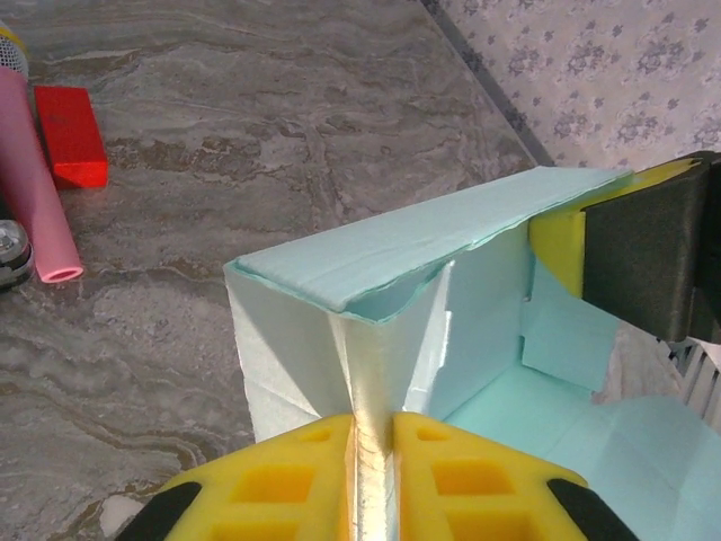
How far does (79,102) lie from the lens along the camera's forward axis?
29.0cm

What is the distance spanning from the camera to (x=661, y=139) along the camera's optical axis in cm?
56.5

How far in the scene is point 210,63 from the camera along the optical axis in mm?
396

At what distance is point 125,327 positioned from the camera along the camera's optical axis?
0.279 m

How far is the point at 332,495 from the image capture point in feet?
0.197

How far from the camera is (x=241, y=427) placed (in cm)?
29.0

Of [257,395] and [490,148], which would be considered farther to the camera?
[490,148]

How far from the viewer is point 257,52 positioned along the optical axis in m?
0.429

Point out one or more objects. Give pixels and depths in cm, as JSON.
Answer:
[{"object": "paper box", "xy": [394, 259], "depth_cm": 9.4}]

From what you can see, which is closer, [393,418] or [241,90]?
[393,418]

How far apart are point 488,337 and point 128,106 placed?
319mm

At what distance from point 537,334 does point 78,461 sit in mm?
255

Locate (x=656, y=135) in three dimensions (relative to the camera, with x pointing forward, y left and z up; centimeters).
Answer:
(56.8, -37.7, 17.6)

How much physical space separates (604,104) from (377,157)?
35.8cm

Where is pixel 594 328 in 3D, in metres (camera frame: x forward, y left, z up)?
(0.195, -0.101, -0.025)

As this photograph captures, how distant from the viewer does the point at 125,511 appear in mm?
243

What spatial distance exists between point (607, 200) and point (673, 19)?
0.524 meters

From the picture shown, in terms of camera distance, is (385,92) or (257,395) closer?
(257,395)
